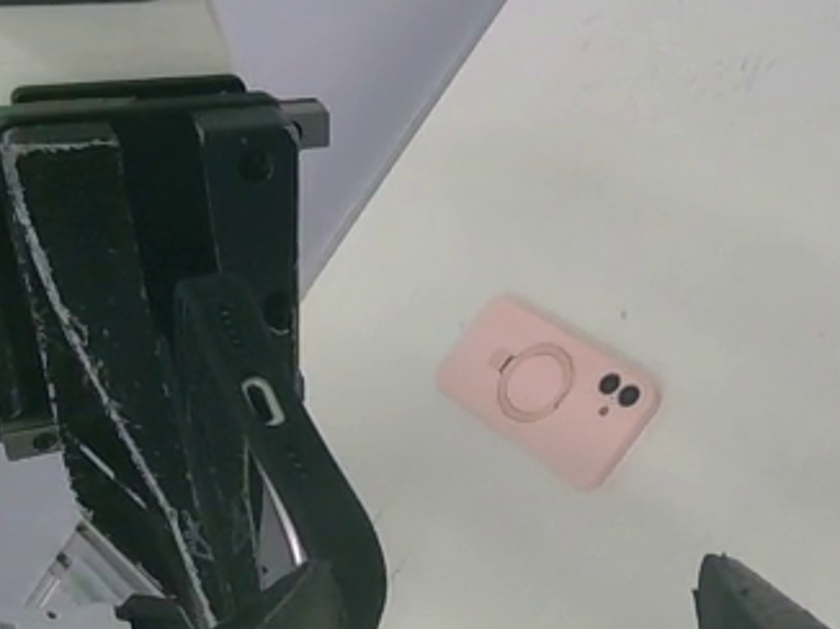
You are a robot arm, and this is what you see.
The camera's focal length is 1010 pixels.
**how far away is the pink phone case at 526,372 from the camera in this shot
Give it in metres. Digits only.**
0.678

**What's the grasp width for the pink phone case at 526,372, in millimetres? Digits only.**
82

